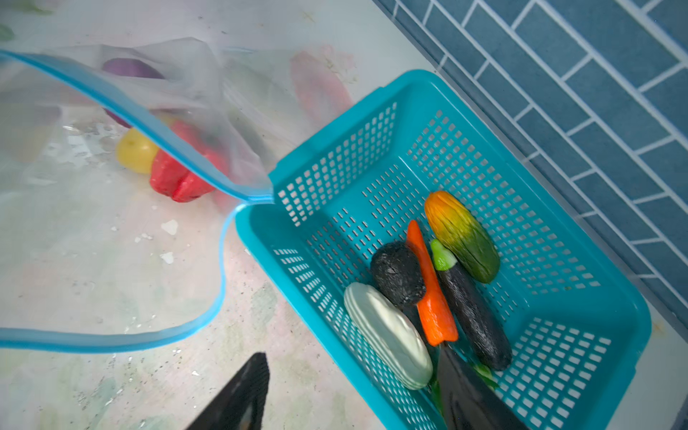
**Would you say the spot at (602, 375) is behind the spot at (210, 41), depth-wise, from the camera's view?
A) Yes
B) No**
B

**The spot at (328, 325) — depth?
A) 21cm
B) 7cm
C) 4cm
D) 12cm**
A

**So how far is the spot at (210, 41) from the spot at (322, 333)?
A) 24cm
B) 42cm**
B

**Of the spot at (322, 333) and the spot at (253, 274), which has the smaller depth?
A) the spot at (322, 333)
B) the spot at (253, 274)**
A

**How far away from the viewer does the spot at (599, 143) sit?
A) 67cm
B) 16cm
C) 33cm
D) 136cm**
C

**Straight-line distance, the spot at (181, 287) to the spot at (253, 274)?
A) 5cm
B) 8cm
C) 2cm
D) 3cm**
B

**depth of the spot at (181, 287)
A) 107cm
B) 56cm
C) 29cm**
C

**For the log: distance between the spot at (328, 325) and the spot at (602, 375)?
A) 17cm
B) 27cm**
B

